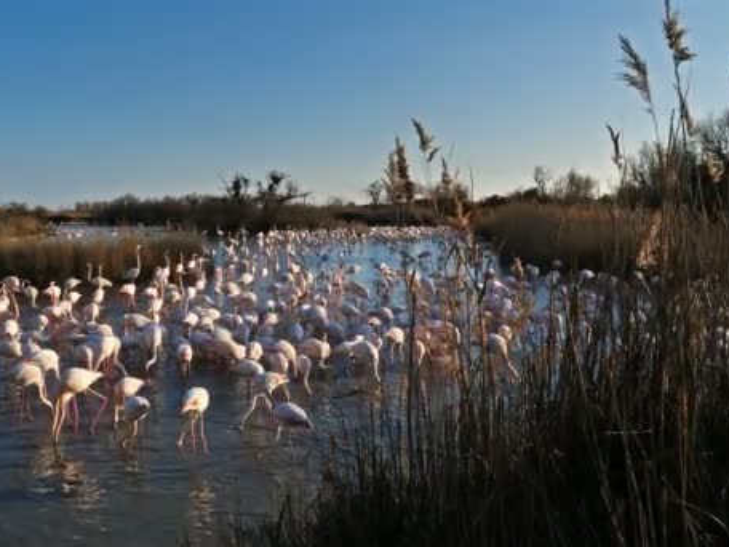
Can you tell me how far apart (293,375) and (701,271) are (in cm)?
689

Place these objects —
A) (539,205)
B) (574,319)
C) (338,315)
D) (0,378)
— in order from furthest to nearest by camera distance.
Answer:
(539,205) > (338,315) > (0,378) > (574,319)

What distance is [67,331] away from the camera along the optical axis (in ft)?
35.2

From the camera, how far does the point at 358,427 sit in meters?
3.91

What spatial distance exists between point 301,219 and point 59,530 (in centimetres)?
3756

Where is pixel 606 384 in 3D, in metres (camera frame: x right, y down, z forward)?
(0.82, 0.38, 3.00)

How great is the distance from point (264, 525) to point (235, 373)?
5503 mm

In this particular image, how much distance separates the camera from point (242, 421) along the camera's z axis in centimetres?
773

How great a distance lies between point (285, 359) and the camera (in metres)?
8.70

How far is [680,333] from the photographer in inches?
109

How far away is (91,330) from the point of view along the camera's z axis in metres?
10.4

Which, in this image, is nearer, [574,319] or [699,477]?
[699,477]

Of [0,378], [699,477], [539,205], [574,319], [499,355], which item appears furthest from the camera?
[539,205]

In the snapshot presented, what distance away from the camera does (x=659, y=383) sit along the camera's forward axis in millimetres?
2875

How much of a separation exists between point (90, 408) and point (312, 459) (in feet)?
9.67

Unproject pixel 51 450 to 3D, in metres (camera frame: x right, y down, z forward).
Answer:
(-2.47, 1.39, 6.90)

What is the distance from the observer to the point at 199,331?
1026cm

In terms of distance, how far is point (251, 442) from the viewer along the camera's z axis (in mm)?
7104

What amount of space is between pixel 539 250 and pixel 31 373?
48.3ft

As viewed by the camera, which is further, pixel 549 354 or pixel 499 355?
pixel 499 355

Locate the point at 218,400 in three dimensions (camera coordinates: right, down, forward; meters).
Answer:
(-1.44, 1.25, 8.62)

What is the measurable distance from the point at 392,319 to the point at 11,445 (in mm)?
5613

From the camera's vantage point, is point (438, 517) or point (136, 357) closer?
point (438, 517)
